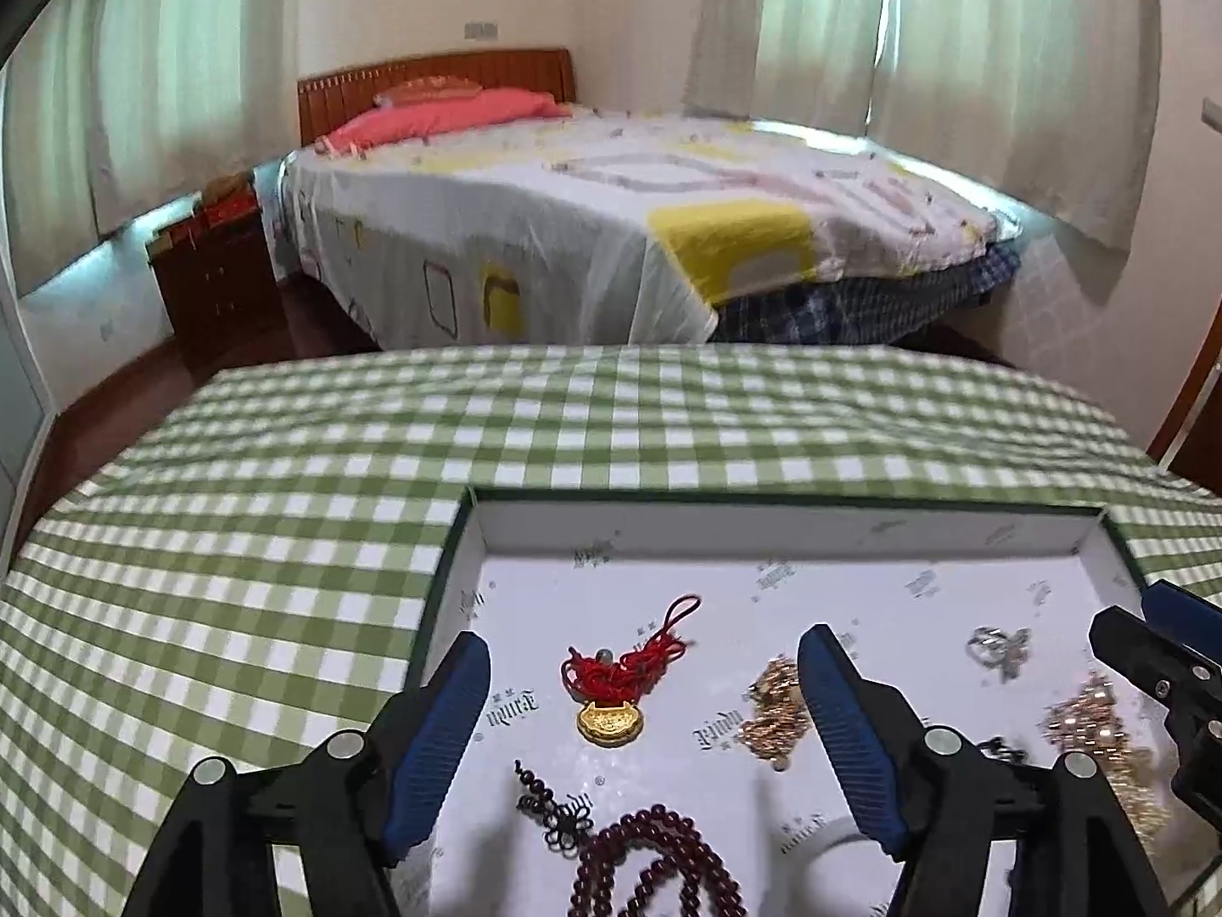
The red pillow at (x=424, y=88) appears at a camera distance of 137.0 centimetres.
